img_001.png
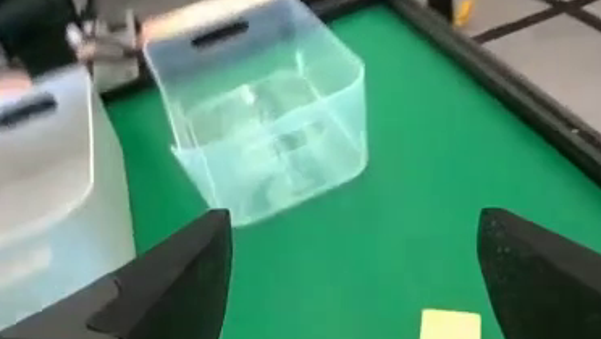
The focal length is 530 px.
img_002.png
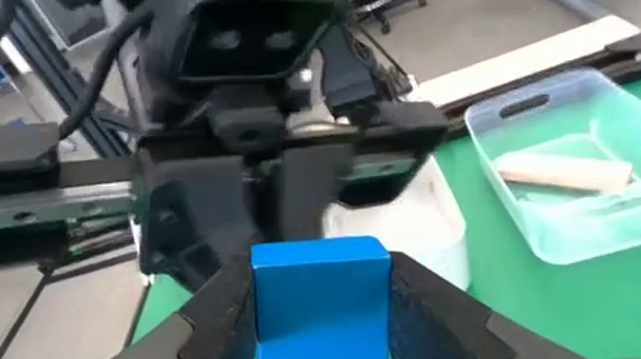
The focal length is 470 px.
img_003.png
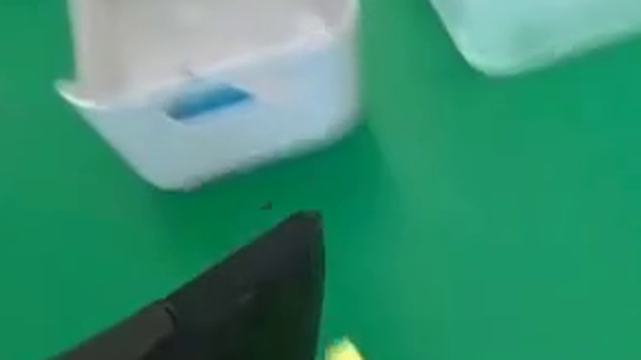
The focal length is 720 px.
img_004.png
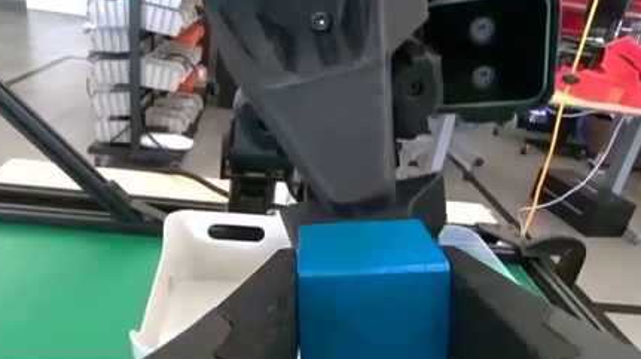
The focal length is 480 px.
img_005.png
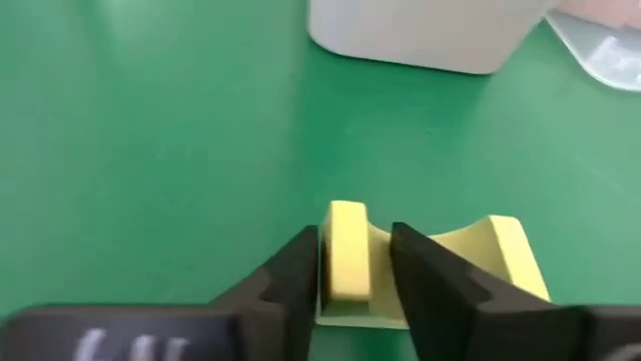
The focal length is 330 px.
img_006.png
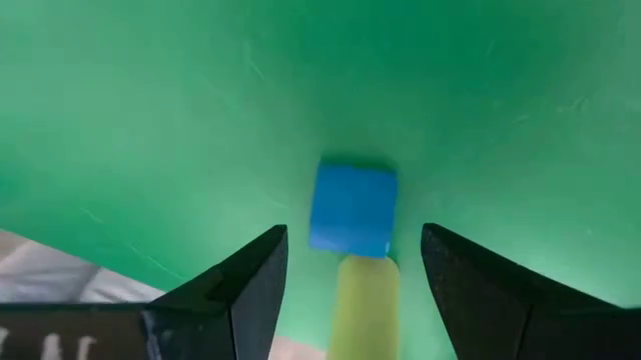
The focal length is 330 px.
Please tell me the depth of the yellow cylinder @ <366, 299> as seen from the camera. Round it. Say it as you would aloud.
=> thirteen centimetres
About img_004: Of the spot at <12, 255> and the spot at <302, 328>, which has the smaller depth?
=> the spot at <302, 328>
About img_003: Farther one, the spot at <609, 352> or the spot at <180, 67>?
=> the spot at <180, 67>
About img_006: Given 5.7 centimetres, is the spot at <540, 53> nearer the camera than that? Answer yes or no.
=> no
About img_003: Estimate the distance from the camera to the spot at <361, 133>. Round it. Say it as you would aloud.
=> thirty-eight centimetres
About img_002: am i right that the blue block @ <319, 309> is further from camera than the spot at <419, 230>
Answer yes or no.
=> no
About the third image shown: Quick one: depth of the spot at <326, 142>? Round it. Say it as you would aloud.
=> thirty-eight centimetres
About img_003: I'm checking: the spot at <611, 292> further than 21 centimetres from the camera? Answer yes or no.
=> yes
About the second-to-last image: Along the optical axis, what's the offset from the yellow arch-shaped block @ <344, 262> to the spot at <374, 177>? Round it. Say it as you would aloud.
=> five centimetres
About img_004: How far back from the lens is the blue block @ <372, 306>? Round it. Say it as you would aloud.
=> nine centimetres
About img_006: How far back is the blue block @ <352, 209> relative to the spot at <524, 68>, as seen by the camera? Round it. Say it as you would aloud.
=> three centimetres
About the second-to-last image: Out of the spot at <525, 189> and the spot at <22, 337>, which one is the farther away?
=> the spot at <525, 189>
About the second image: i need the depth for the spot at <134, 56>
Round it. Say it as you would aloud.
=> sixteen centimetres
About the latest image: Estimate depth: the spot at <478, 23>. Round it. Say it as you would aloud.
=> nine centimetres
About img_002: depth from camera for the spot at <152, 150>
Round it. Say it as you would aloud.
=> fourteen centimetres
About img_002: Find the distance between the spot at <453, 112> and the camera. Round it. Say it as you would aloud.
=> sixty-eight centimetres
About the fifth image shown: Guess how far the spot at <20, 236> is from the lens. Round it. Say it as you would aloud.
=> ten centimetres
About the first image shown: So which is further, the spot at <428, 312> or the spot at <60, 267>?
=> the spot at <60, 267>
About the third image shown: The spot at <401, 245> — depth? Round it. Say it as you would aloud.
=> thirty-four centimetres
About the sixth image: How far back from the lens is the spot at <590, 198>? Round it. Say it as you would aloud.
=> eleven centimetres
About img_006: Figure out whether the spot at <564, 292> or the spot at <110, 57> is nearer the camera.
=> the spot at <564, 292>
